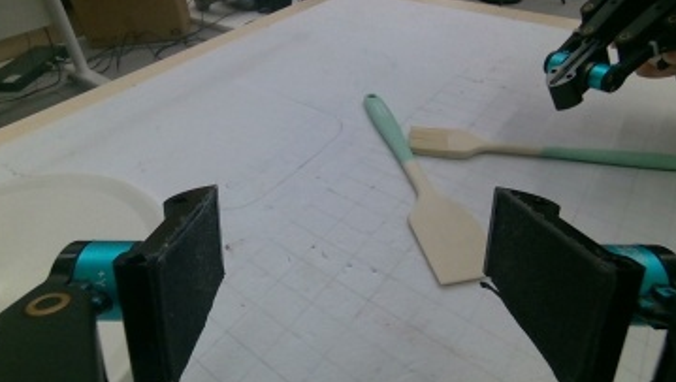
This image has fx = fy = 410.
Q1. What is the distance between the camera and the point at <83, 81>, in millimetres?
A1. 1742 millimetres

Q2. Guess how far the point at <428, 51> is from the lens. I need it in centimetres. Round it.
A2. 47 centimetres

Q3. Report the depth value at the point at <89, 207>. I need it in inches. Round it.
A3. 10 inches

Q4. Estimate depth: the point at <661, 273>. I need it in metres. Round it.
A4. 0.08 metres

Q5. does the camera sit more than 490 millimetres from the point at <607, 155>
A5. No

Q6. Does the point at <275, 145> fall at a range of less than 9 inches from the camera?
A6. No

